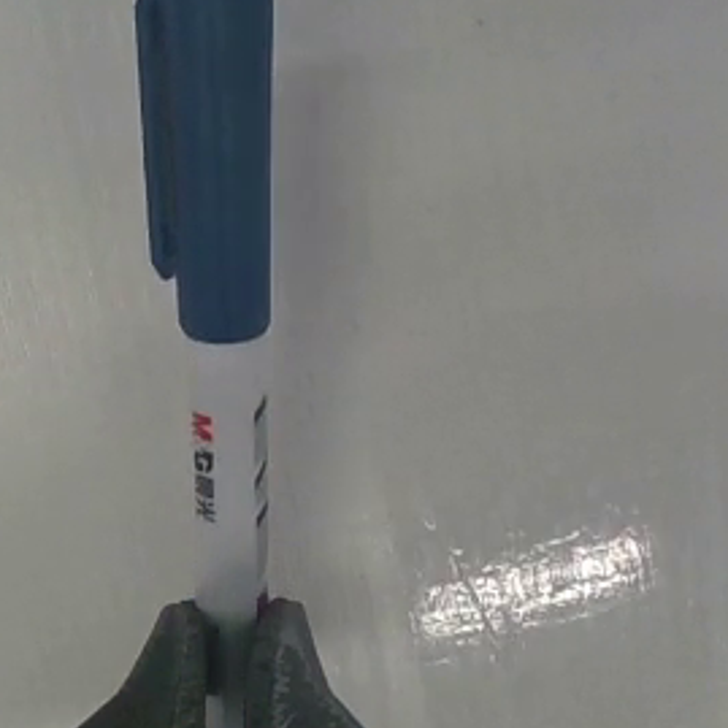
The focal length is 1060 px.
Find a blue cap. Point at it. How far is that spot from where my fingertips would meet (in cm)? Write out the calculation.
Where the fingertips would meet: at (239, 625), depth ≈ 14.8 cm
Blue cap: at (204, 20), depth ≈ 10.7 cm
Forward = object depth - fingertip depth = 10.7 - 14.8 = -4.1 cm
Right of the fingertips ≈ -0.1 cm
Down from the fingertips ≈ -6.8 cm
Total distance = sqrt(forward^2 + right^2 + down^2) = sqrt((-4.1)^2 + (-0.1)^2 + (-6.8)^2) = 7.9 cm
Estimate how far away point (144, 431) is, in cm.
15.5
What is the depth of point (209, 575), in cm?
13.7
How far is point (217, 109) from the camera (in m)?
0.111
